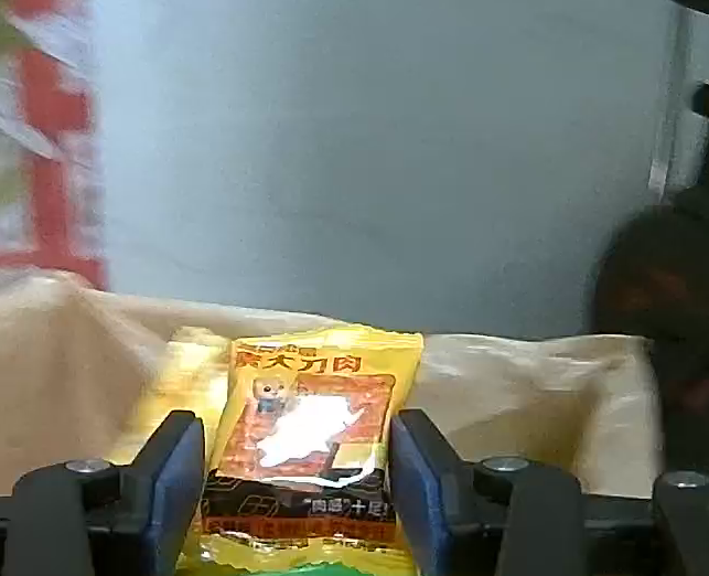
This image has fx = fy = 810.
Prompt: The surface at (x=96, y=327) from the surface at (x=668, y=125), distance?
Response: 1440 millimeters

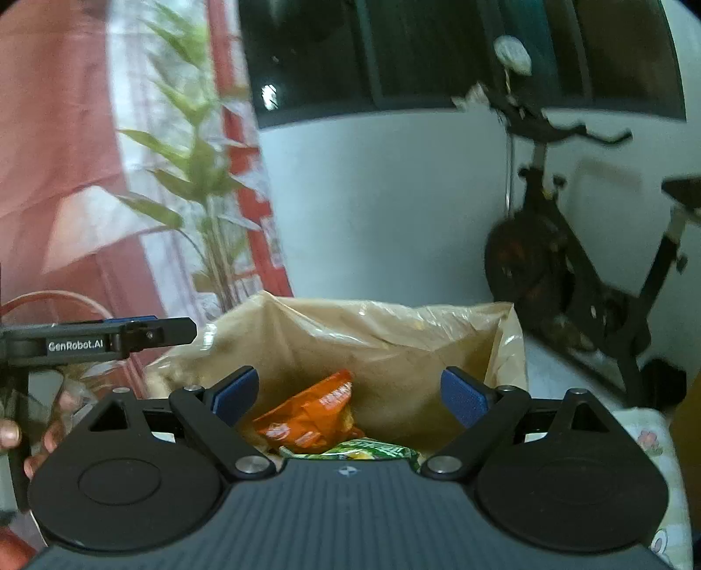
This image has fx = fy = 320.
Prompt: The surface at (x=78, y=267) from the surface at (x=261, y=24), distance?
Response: 1205 millimeters

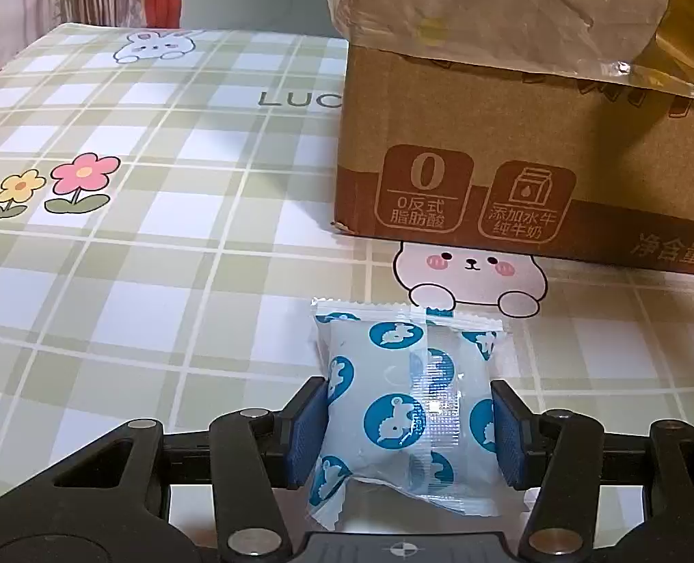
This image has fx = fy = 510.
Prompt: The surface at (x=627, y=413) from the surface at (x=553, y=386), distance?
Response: 33 millimeters

